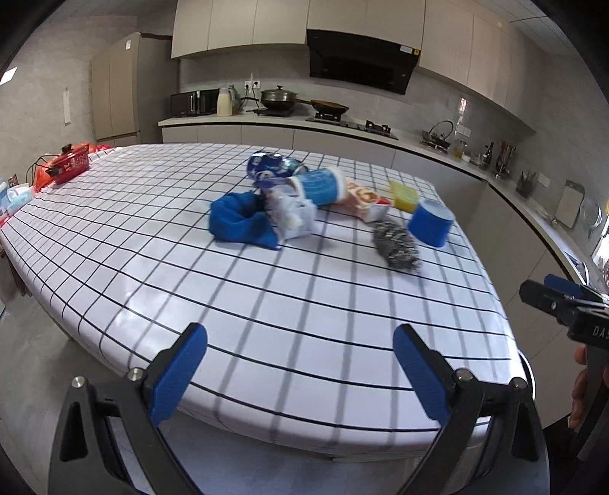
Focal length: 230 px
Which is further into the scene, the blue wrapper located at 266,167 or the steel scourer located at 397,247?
Farther: the blue wrapper

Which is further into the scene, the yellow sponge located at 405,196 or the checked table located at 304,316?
Farther: the yellow sponge

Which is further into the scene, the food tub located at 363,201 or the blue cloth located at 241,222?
Farther: the food tub

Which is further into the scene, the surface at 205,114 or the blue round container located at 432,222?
Farther: the surface at 205,114

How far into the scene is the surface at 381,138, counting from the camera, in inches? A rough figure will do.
The surface at 381,138 sits about 56 inches away.

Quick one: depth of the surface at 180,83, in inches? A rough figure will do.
Approximately 69 inches.

